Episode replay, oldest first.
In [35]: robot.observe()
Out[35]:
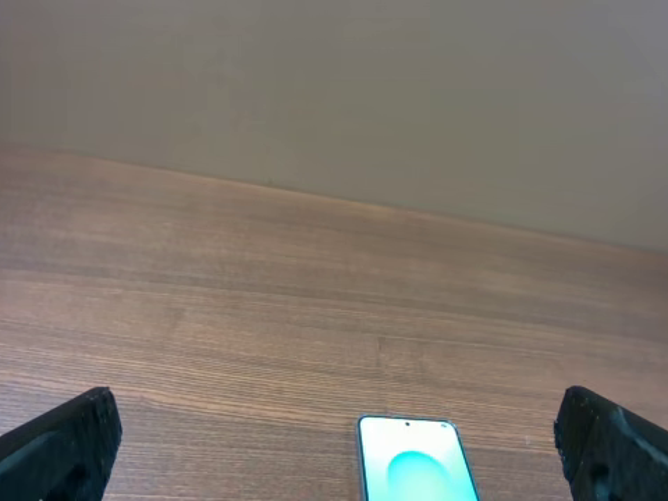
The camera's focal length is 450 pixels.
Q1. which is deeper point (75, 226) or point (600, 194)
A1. point (600, 194)

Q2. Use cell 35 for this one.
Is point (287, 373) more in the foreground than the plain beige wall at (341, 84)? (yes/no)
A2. yes

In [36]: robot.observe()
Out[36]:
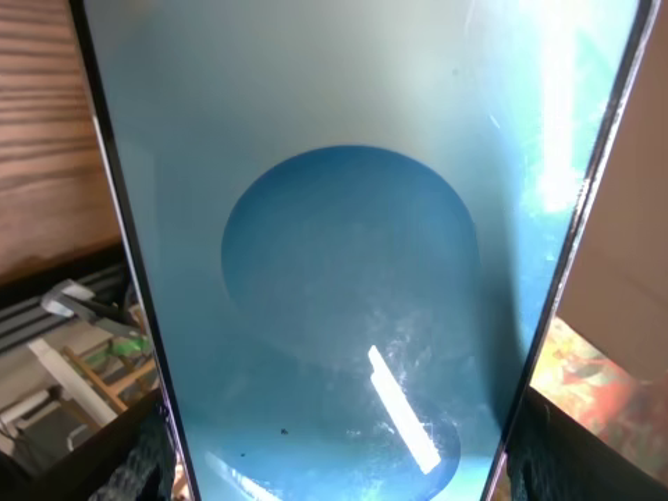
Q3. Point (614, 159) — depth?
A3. 721 millimetres

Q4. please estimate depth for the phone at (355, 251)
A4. 68 millimetres

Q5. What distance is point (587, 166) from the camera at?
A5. 63 millimetres

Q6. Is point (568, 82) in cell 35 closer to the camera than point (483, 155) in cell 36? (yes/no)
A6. no

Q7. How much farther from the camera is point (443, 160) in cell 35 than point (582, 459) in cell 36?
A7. 536 millimetres

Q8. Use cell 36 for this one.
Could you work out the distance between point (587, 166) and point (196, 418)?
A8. 76 millimetres

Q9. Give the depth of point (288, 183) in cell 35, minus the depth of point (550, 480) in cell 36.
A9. 543 millimetres

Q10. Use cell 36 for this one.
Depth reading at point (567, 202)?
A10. 65 millimetres

